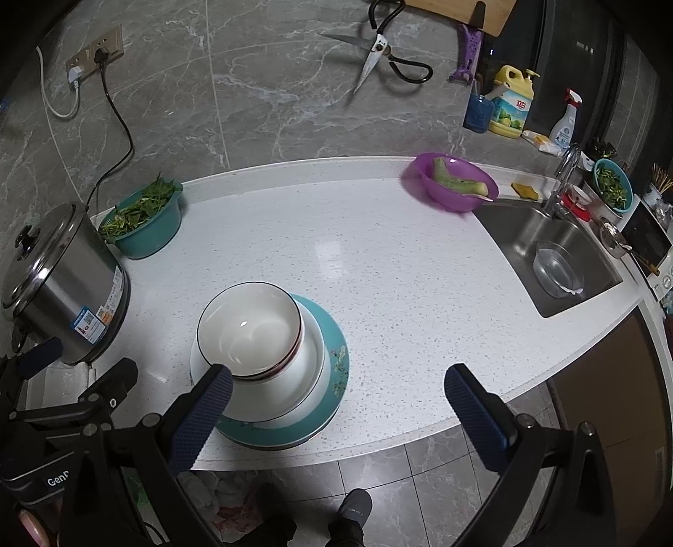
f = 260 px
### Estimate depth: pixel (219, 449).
Around 30.0 cm

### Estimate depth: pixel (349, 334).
Around 42.4 cm

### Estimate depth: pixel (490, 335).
Around 42.3 cm

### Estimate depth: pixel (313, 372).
Around 29.3 cm

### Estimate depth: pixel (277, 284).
Around 48.1 cm

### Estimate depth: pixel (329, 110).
Around 53.2 cm

